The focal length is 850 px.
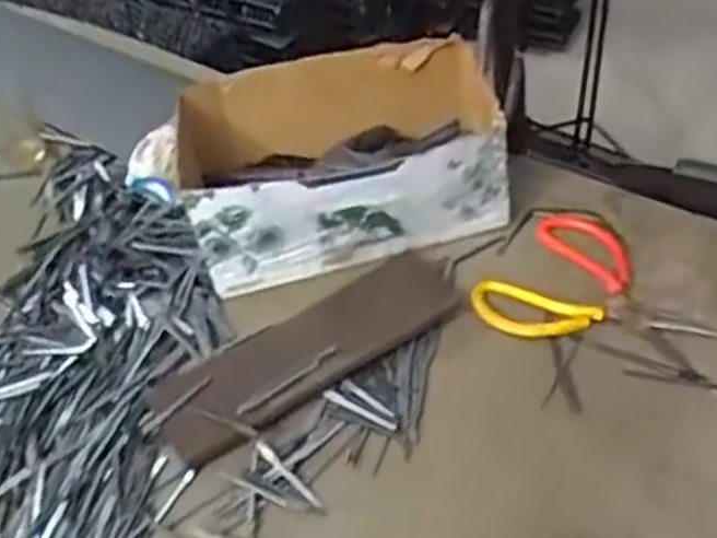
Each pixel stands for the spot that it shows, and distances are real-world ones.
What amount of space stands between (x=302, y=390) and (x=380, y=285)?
0.353ft

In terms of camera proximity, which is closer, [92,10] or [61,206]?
[61,206]

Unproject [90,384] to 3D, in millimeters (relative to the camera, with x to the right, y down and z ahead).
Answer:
(-220, 94, 699)

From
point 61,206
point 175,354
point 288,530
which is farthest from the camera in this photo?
point 61,206

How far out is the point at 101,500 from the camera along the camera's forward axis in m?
0.606

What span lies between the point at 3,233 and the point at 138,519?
1.279 feet

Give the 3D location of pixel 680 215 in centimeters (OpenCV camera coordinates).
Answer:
(29.1, -4.8, 76.8)

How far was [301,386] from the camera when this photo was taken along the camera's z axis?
666 millimetres

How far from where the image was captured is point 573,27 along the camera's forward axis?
208.8cm

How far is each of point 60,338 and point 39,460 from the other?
0.126m

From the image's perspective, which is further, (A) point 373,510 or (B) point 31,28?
(B) point 31,28

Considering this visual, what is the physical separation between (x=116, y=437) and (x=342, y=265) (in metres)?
0.247

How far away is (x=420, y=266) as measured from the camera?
2.393 ft

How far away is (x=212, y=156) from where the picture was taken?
2.875 ft

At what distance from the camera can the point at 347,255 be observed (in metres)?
0.767

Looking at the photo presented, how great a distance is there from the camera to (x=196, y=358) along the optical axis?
71.1 cm

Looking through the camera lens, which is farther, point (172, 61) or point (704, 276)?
point (172, 61)

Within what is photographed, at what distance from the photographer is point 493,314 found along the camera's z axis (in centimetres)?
70.1

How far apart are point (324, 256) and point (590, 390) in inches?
10.22

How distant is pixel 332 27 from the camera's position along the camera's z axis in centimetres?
145.0

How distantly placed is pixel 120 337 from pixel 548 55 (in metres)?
1.550

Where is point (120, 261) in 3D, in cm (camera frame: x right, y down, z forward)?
(-22.2, -0.7, 79.6)

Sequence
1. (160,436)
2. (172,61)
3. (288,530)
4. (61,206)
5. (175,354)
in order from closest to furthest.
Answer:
(288,530) < (160,436) < (175,354) < (61,206) < (172,61)
